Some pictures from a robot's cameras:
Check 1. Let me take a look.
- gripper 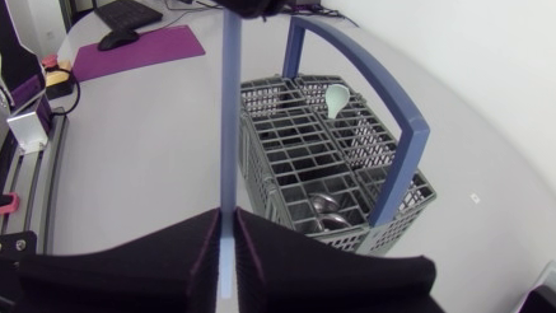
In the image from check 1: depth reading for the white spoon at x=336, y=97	27.9 cm
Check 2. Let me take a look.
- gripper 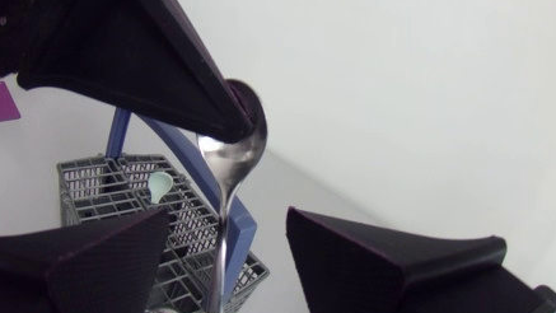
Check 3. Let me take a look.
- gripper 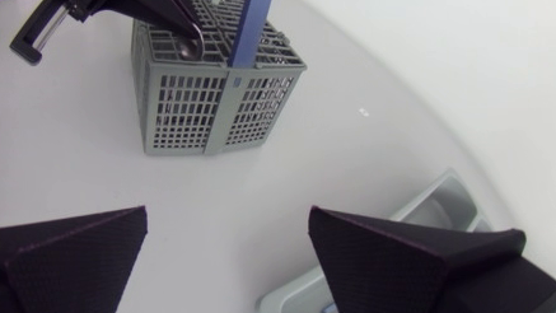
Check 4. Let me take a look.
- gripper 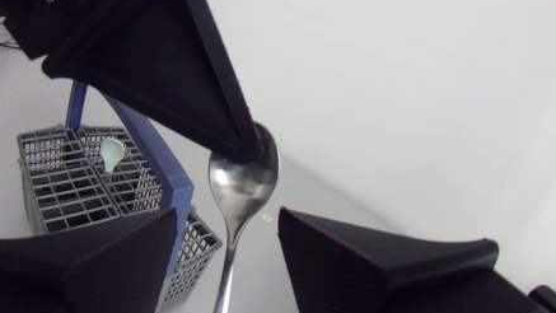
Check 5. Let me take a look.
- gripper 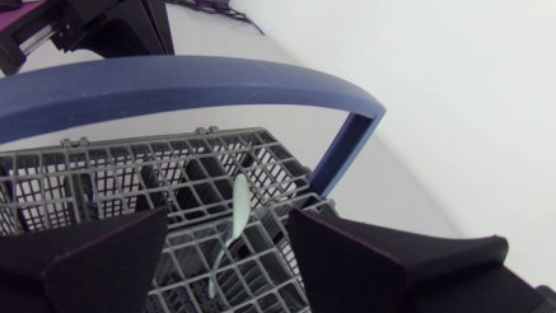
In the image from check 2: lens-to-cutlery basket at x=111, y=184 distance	27.3 cm
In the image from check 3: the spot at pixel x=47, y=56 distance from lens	30.4 cm
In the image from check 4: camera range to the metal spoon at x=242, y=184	11.1 cm
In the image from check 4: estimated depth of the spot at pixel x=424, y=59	59.8 cm
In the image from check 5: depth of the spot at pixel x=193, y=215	16.1 cm
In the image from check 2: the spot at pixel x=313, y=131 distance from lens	77.7 cm
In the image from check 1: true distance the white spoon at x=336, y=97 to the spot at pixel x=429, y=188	12.7 cm
